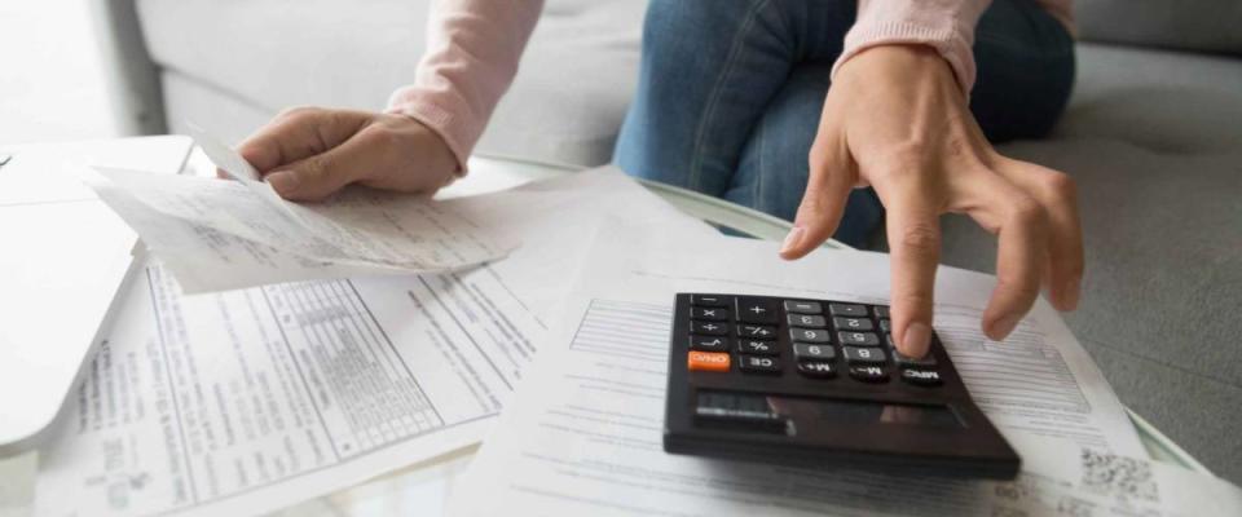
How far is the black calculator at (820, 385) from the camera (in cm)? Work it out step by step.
Edges: (663, 434), (1020, 459)
Physical span ≈ 13.7 cm
Span in the image = √((1020 - 663)² + (459 - 434)²) = 358 px
Focal length ≈ 770 px
Distance = focal length · physical span / span in the image = 770 · 13.7 / 358 = 29.5 cm
